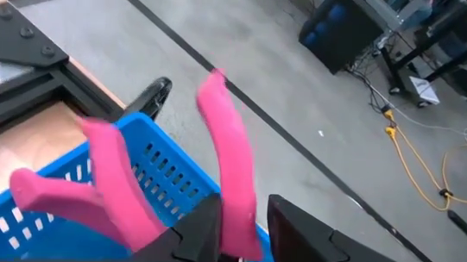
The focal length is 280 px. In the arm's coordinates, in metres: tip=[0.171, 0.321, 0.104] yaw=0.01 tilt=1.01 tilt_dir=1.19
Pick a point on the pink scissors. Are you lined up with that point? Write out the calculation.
Pink scissors: pixel (227, 176)
Where the gripper would land if lowered vertically: (242, 205)
Offset right in the image ≈ -0.014 m
Offset up in the image ≈ 0.005 m
Image right, in the arm's axes = (cos(yaw), sin(yaw)) = (cos(0.01), sin(0.01)) = (1.000, 0.010)
Image up, in the arm's axes = (-sin(yaw), cos(yaw)) = (-0.010, 1.000)
Move = offset right · image right + offset up · image up = -0.014 · (1.000, 0.010) + 0.005 · (-0.010, 1.000) = (-0.014, 0.005) m
New position = tip + move = (0.171, 0.321) + (-0.014, 0.005) = (0.157, 0.326) m
Length of the move = √((-0.014)² + 0.005²) = 0.015 m
Lined up (within 0.02 m)? 0.015 < 0.02, so yes
